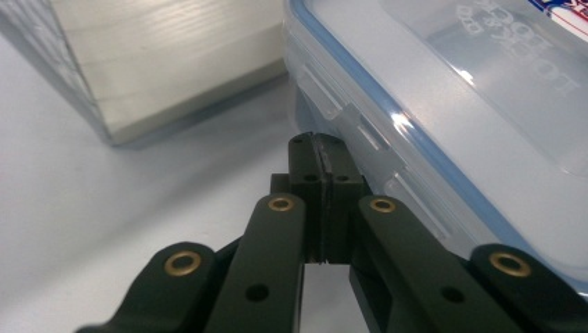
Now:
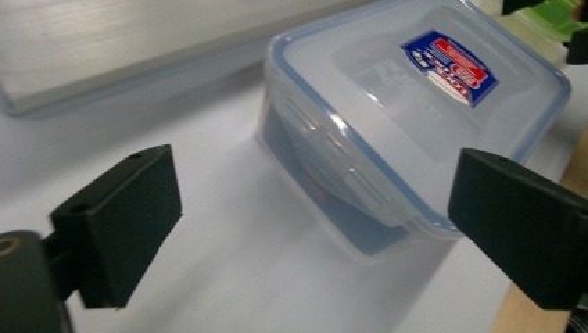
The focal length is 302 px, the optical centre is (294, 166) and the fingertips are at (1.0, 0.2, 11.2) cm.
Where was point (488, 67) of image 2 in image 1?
out of view
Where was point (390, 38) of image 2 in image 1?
out of view
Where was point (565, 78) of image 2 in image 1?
out of view
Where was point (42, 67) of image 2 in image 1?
[140, 89]
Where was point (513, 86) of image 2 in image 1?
out of view
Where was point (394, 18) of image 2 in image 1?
out of view
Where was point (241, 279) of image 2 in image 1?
out of view
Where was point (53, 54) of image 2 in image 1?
[153, 72]
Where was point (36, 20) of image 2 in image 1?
[136, 31]
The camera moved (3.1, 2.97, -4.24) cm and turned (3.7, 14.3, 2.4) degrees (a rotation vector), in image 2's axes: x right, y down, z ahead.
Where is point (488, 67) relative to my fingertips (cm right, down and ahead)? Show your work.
Same point in image 1: out of view, so can't triangulate
Depth: about 20.0 cm
Right of the camera: about 13.0 cm
Down from the camera: about -6.7 cm
Offset = (right, down, depth) - fingertips = (13.0, -6.7, 20.0) - (1.0, 0.2, 11.2) = (12.0, -6.9, 8.8) cm
If I closed now, would that point be between the fingertips? no
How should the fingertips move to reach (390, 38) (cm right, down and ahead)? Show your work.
Same point in image 1: out of view, so can't triangulate
Depth: about 18.4 cm
Right of the camera = (x - centre x) * depth / focal length = (390 - 294) * 18.4 / 302 = 5.8 cm
Down from the camera = (y - centre y) * depth / focal length = (38 - 166) * 18.4 / 302 = -7.8 cm
Offset = (right, down, depth) - fingertips = (5.8, -7.8, 18.4) - (1.0, 0.2, 11.2) = (4.8, -8.0, 7.2) cm
If I closed now, would that point be between the fingertips? no
